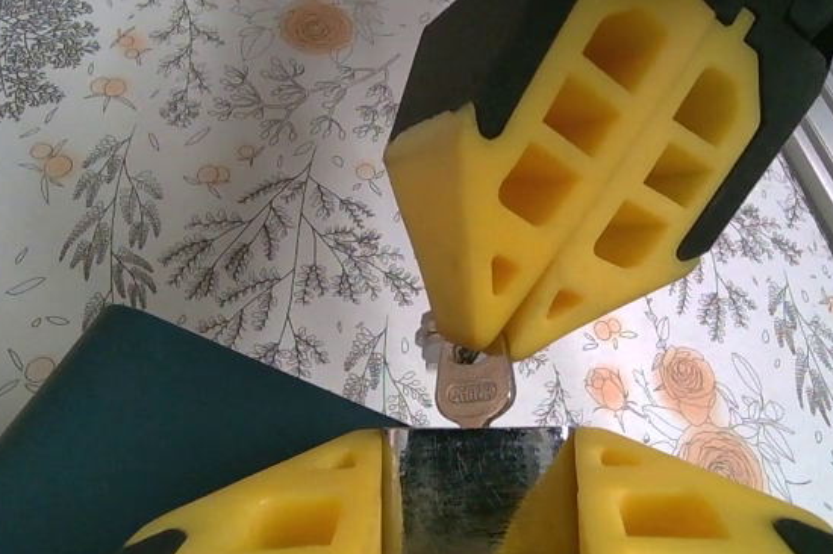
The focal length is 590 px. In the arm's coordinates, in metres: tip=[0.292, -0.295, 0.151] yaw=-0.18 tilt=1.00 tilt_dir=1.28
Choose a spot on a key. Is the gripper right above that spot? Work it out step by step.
Key: pixel (476, 392)
Spot straight below the gripper: (478, 458)
Error right in the image: about -0.001 m
Error up in the image: about 0.010 m
Image right, in the arm's axes = (cos(yaw), sin(yaw)) = (cos(-0.18), sin(-0.18)) = (0.984, -0.179)
Image up, in the arm's axes = (-sin(yaw), cos(yaw)) = (0.179, 0.984)
Move = error right * image right + error up * image up = -0.001 * (0.984, -0.179) + 0.010 * (0.179, 0.984) = (0.001, 0.010) m
New position = tip + move = (0.292, -0.295) + (0.001, 0.010) = (0.293, -0.285) m
Length of the move = sqrt(0.001^2 + 0.010^2) = 0.010 m
Lined up (within 0.02 m)? 0.010 < 0.02, so yes
